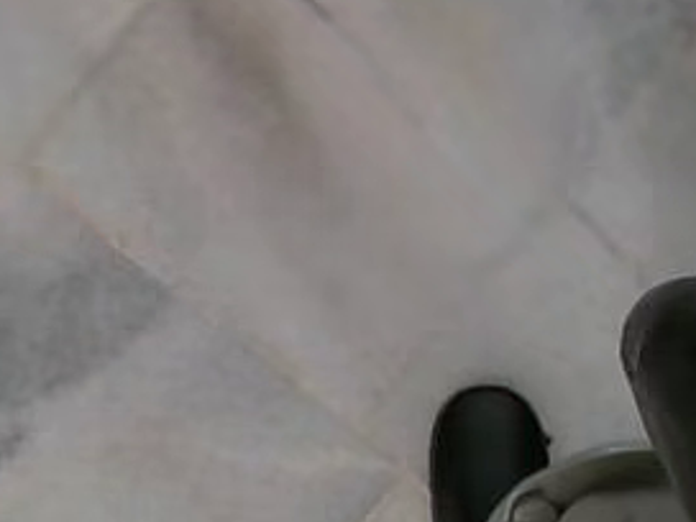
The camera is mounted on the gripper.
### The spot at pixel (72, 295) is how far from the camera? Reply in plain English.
Measured from the camera, the spot at pixel (72, 295) is 0.652 metres away.

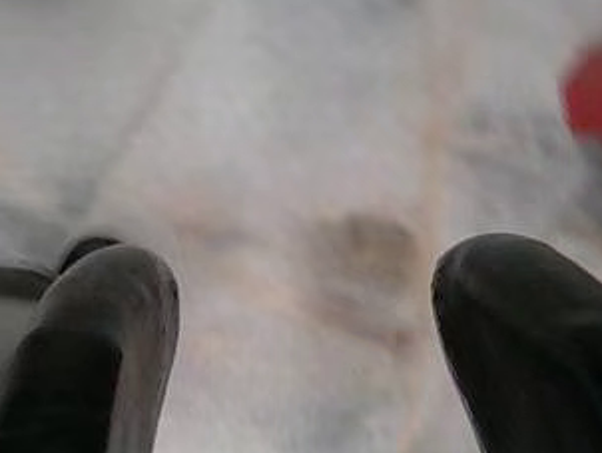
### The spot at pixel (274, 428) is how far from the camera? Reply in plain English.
Measured from the camera, the spot at pixel (274, 428) is 0.645 metres away.

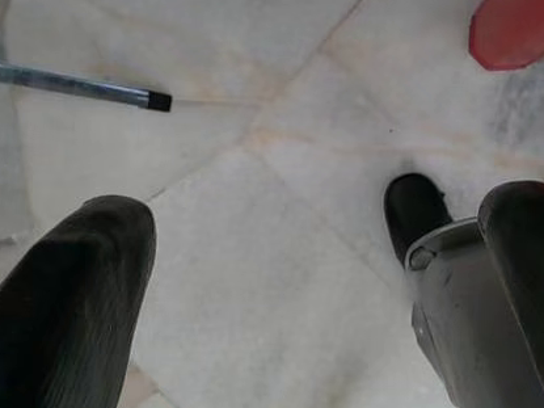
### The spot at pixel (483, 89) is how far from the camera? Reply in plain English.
Measured from the camera, the spot at pixel (483, 89) is 0.595 metres away.

